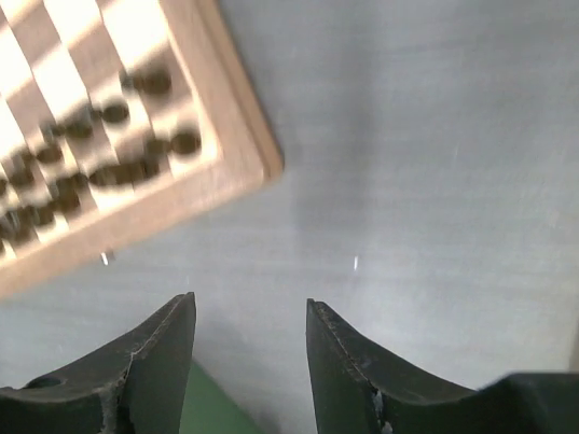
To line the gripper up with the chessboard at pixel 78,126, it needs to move 9.9 centimeters left.
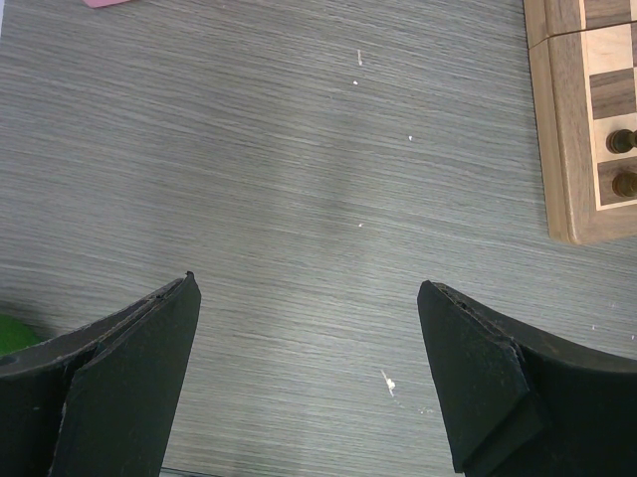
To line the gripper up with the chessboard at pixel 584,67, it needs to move 18.2 centimeters right.
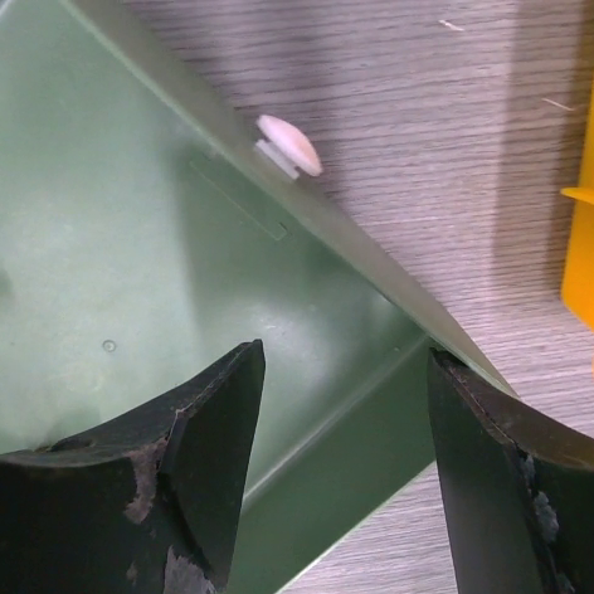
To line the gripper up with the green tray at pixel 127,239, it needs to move 7.5 centimeters left.
